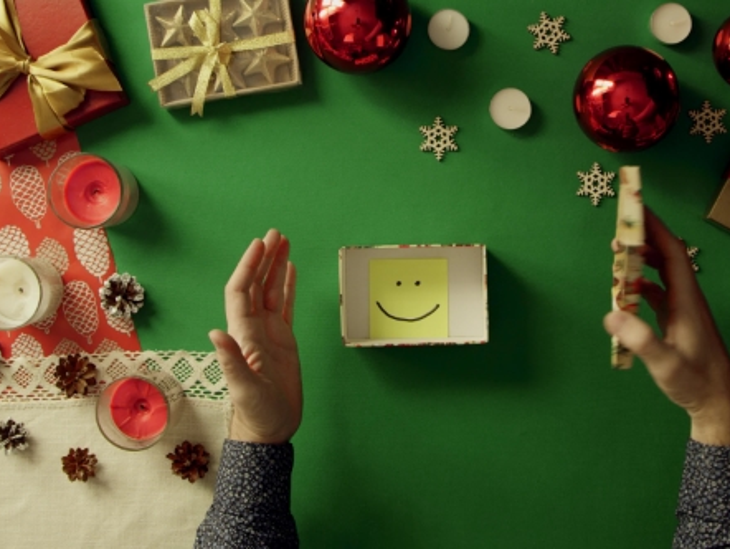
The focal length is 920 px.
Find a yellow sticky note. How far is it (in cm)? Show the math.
Location: (408, 298)
Endpoints: (385, 338), (430, 260)
Apparent size = √((430 - 385)² + (338 - 260)²) = 90 px
True size ≈ 8.1 cm
Distance from the camera = focal length × true size / apparent size = 920 × 8.1 / 90 = 82.8 cm
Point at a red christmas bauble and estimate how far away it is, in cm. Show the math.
Location: (626, 98)
Endpoints: (580, 123), (676, 75)
Apparent size = √((676 - 580)² + (123 - 75)²) = 107 px
True size ≈ 8.9 cm
Distance from the camera = focal length × true size / apparent size = 920 × 8.9 / 107 = 76.5 cm
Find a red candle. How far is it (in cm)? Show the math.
Location: (91, 192)
Endpoints: (48, 186), (137, 197)
Apparent size = √((137 - 48)² + (197 - 186)²) = 90 px
True size ≈ 8.5 cm
Distance from the camera = focal length × true size / apparent size = 920 × 8.5 / 90 = 86.9 cm
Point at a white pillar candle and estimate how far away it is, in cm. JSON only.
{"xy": [14, 291], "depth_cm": 87.9}
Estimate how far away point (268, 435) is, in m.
0.77
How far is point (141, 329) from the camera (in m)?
0.89
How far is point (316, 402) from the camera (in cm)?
87.5
